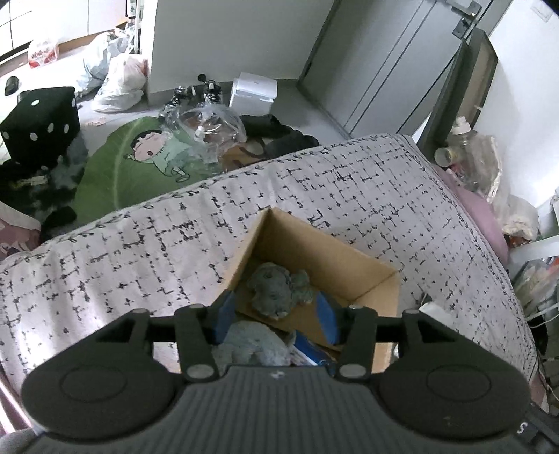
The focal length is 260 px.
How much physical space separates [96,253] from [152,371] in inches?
9.68

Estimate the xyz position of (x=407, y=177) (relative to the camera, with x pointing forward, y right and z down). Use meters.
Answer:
(0.471, 0.264, -0.112)

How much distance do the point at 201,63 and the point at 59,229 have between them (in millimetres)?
911

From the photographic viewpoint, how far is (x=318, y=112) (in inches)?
52.71

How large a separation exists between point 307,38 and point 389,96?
0.562m

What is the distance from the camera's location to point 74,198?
26.63 inches

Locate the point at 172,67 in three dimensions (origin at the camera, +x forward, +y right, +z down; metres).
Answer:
(0.905, -0.457, -0.725)

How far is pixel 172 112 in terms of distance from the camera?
834mm

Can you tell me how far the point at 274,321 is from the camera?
0.267 m

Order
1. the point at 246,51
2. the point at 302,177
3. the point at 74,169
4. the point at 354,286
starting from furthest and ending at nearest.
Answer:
1. the point at 246,51
2. the point at 74,169
3. the point at 302,177
4. the point at 354,286

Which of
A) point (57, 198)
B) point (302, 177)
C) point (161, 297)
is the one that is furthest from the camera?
point (57, 198)

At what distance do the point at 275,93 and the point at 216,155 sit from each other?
0.436 m

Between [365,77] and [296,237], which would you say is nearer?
[296,237]

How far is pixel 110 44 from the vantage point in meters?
0.754

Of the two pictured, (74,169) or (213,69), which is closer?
(74,169)

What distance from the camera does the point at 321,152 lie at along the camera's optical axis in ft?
1.419

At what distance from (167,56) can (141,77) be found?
147 millimetres

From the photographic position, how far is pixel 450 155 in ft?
2.046

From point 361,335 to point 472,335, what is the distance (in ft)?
1.409

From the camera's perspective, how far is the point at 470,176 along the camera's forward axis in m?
0.618

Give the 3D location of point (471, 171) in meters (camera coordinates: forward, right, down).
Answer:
(0.619, 0.597, -0.188)

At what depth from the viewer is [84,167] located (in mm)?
741
